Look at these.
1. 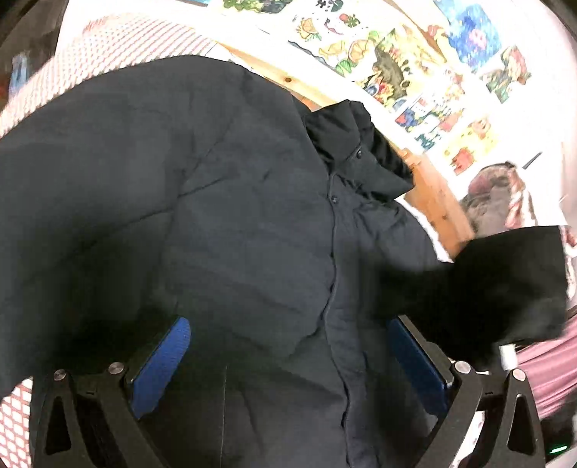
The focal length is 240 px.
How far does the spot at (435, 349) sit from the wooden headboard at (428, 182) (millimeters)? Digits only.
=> 975
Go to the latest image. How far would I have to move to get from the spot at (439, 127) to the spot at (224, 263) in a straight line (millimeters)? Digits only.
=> 1129
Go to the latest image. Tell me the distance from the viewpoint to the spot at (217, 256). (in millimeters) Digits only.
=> 182
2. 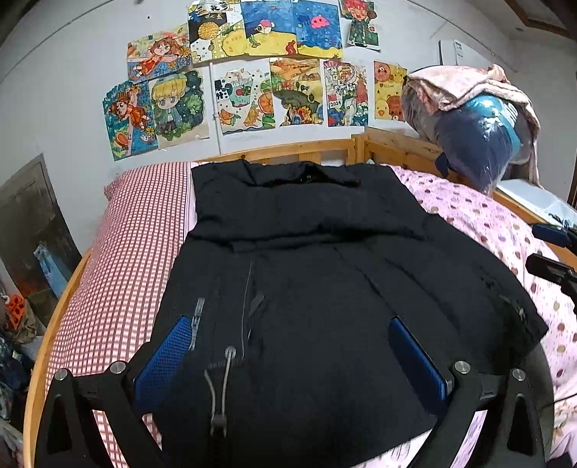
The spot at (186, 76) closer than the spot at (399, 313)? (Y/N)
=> N
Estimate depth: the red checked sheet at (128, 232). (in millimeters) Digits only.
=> 340
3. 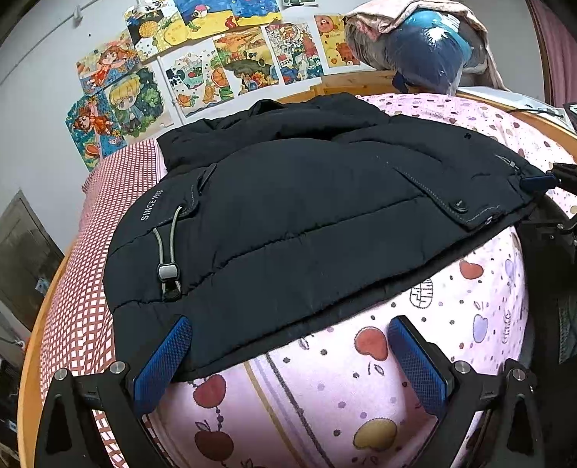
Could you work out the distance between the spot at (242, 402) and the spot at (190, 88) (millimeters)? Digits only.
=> 1214
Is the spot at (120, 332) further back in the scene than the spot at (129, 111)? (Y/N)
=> N
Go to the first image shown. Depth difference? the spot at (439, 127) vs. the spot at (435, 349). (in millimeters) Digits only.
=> 780
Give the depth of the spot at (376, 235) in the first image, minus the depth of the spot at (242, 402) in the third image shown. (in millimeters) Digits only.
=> 287
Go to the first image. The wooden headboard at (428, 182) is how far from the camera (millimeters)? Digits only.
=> 849
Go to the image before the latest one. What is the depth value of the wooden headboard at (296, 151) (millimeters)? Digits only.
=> 1112
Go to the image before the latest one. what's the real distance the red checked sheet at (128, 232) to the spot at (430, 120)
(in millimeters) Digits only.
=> 895
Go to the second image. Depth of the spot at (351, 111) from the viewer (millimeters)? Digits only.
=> 1142
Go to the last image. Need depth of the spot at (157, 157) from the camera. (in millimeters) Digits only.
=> 434
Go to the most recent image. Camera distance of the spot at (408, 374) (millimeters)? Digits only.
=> 78
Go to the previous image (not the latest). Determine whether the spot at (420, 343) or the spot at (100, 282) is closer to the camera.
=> spot at (420, 343)
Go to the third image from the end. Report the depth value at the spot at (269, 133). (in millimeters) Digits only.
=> 271
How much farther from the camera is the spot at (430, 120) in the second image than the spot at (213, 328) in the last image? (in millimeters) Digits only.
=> 524
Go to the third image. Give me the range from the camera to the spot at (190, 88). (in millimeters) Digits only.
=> 908
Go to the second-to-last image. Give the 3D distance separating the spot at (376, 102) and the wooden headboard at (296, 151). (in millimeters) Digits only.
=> 592
